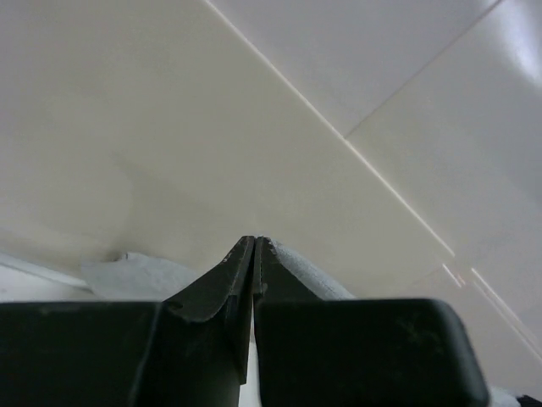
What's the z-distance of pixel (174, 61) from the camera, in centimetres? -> Roughly 43.9 cm.
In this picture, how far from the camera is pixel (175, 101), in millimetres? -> That's 471 mm.
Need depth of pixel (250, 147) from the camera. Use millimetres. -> I'd say 543 mm.
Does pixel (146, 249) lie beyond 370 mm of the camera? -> Yep
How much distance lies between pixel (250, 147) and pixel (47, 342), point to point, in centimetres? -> 52.5 cm or so.
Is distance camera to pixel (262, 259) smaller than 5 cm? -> Nope
